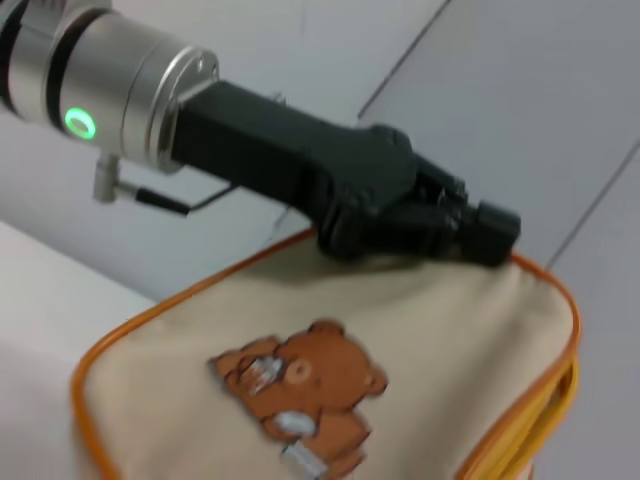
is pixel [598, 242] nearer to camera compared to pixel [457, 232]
nope
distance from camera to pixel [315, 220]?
It's about 220 mm away.
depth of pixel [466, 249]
Approximately 229 mm.
